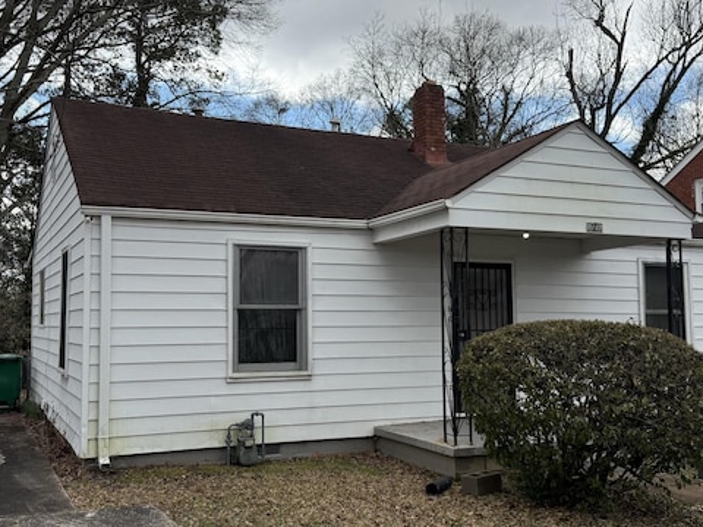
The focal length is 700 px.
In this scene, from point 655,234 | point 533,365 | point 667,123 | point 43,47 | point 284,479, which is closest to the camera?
point 533,365

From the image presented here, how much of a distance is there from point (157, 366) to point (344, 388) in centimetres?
223

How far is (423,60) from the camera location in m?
29.7

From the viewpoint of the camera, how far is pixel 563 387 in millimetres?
5539

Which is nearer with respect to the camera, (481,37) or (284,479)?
(284,479)

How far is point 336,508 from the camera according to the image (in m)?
6.02

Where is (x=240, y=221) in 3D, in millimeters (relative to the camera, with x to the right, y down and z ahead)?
(-1243, -468, 7841)

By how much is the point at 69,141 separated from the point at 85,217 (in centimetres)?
165

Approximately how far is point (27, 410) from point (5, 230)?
895 centimetres

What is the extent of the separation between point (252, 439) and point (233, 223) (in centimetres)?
239

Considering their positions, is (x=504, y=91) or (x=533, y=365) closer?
(x=533, y=365)

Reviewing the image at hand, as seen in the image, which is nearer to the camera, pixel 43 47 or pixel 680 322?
pixel 680 322

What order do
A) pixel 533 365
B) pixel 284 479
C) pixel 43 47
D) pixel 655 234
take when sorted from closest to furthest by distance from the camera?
pixel 533 365, pixel 284 479, pixel 655 234, pixel 43 47

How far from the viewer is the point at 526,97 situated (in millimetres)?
29502

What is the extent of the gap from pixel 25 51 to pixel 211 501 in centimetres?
1656

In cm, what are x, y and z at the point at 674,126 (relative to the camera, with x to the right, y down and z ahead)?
(1315, -559, 2953)

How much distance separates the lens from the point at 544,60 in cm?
2996

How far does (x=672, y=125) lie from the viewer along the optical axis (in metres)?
29.5

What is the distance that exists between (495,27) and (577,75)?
3911 mm

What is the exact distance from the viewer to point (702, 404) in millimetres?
5374

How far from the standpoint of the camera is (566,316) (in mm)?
9743

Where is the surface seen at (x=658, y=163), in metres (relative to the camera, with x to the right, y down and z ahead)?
(12.02, -3.94, 28.37)

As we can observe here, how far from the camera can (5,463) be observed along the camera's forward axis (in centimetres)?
752
